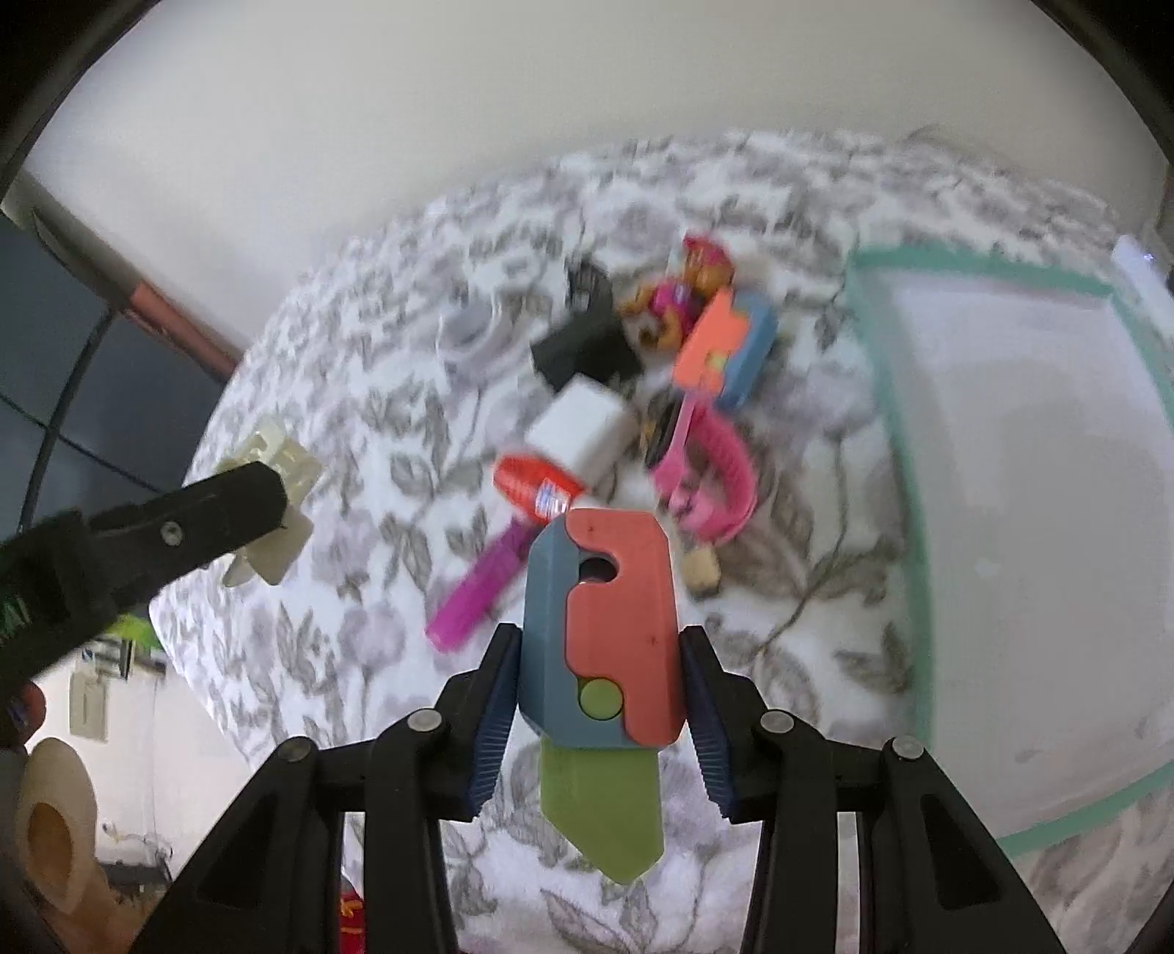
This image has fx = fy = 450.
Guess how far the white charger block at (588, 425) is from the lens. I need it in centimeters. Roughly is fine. Roughly 22 centimeters from the viewpoint.
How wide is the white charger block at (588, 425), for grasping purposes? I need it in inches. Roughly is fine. Around 2 inches across.
